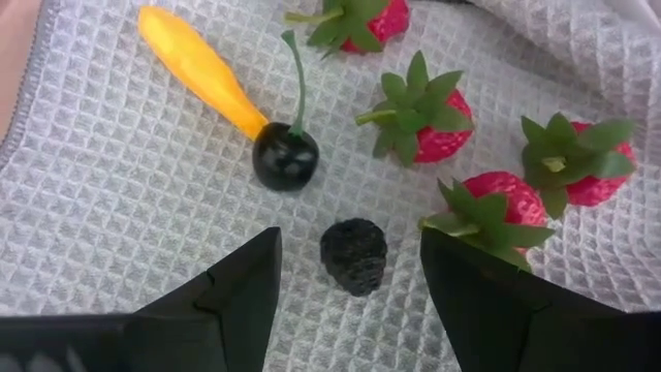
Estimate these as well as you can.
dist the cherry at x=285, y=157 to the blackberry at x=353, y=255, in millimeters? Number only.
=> 40
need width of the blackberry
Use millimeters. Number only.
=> 22
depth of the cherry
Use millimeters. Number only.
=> 116
